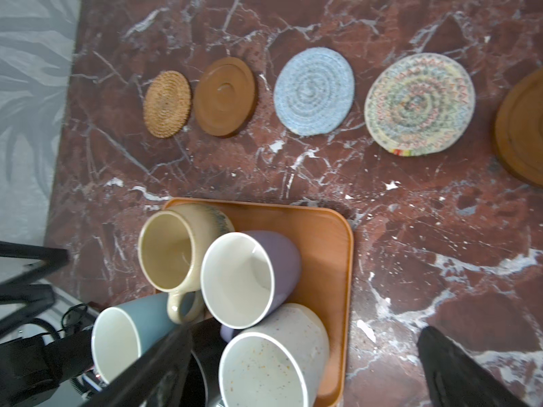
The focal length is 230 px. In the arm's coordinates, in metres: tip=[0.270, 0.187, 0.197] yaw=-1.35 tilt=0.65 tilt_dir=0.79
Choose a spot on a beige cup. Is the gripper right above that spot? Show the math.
Beige cup: at (168, 252)
Where the gripper would land: (360, 260)
Error right in the picture ≈ -0.229 m
Error up in the picture ≈ 0.009 m
Picture right, in the arm's axes = (cos(yaw), sin(yaw)) = (cos(-1.35), sin(-1.35)) = (0.219, -0.976)
Picture up, in the arm's axes = (-sin(yaw), cos(yaw)) = (0.976, 0.219)
Move = error right × picture right + error up × picture up = -0.229 × (0.219, -0.976) + 0.009 × (0.976, 0.219) = (-0.041, 0.225) m
Target = tip + move = (0.270, 0.187) + (-0.041, 0.225) = (0.229, 0.412) m
Distance to move = √((-0.041)² + 0.225²) = 0.229 m
Lined up (within 0.02 m)? 0.229 ≥ 0.02, so no
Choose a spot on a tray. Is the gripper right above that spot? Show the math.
Tray: at (317, 229)
Where the gripper would land: (360, 260)
Error right in the picture ≈ -0.050 m
Error up in the picture ≈ 0.034 m
Picture right, in the arm's axes = (cos(yaw), sin(yaw)) = (cos(-1.35), sin(-1.35)) = (0.219, -0.976)
Picture up, in the arm's axes = (-sin(yaw), cos(yaw)) = (0.976, 0.219)
Move = error right × picture right + error up × picture up = -0.050 × (0.219, -0.976) + 0.034 × (0.976, 0.219) = (0.022, 0.056) m
Target = tip + move = (0.270, 0.187) + (0.022, 0.056) = (0.292, 0.243) m
Distance to move = √(0.022² + 0.056²) = 0.060 m
Lined up (within 0.02 m)? 0.060 ≥ 0.02, so no
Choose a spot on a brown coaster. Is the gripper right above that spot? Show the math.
Brown coaster: at (166, 108)
Where the gripper would land: (360, 260)
Error right in the picture ≈ -0.313 m
Error up in the picture ≈ 0.225 m
Picture right, in the arm's axes = (cos(yaw), sin(yaw)) = (cos(-1.35), sin(-1.35)) = (0.219, -0.976)
Picture up, in the arm's axes = (-sin(yaw), cos(yaw)) = (0.976, 0.219)
Move = error right × picture right + error up × picture up = -0.313 × (0.219, -0.976) + 0.225 × (0.976, 0.219) = (0.151, 0.355) m
Target = tip + move = (0.270, 0.187) + (0.151, 0.355) = (0.421, 0.542) m
Distance to move = √(0.151² + 0.355²) = 0.386 m
Lined up (within 0.02 m)? 0.386 ≥ 0.02, so no
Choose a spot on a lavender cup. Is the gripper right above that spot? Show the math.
Lavender cup: at (252, 262)
Where the gripper would land: (360, 260)
Error right in the picture ≈ -0.133 m
Error up in the picture ≈ -0.004 m
Picture right, in the arm's axes = (cos(yaw), sin(yaw)) = (cos(-1.35), sin(-1.35)) = (0.219, -0.976)
Picture up, in the arm's axes = (-sin(yaw), cos(yaw)) = (0.976, 0.219)
Move = error right × picture right + error up × picture up = -0.133 × (0.219, -0.976) + (-0.004) × (0.976, 0.219) = (-0.033, 0.129) m
Target = tip + move = (0.270, 0.187) + (-0.033, 0.129) = (0.237, 0.316) m
Distance to move = √((-0.033)² + 0.129²) = 0.133 m
Lined up (within 0.02 m)? 0.133 ≥ 0.02, so no
